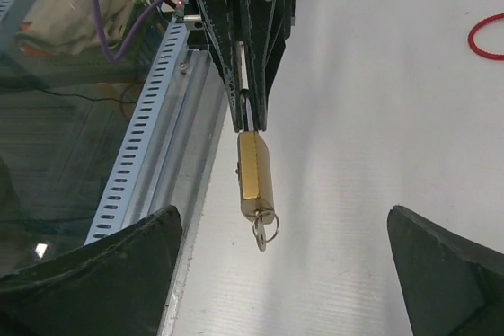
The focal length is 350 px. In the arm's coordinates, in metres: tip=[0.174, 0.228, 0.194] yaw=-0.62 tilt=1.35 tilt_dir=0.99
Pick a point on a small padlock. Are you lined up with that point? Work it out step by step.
Small padlock: at (254, 172)
Going straight down, the gripper lands at: (324, 283)
Offset right in the image ≈ -0.019 m
Offset up in the image ≈ 0.030 m
Image right, in the arm's axes = (cos(yaw), sin(yaw)) = (cos(-0.62), sin(-0.62)) = (0.814, -0.581)
Image up, in the arm's axes = (-sin(yaw), cos(yaw)) = (0.581, 0.814)
Move = offset right · image right + offset up · image up = -0.019 · (0.814, -0.581) + 0.030 · (0.581, 0.814) = (0.002, 0.035) m
New position = tip + move = (0.174, 0.228) + (0.002, 0.035) = (0.176, 0.263) m
Length of the move = √(0.002² + 0.035²) = 0.035 m
Lined up (within 0.02 m)? 0.035 ≥ 0.02, so no
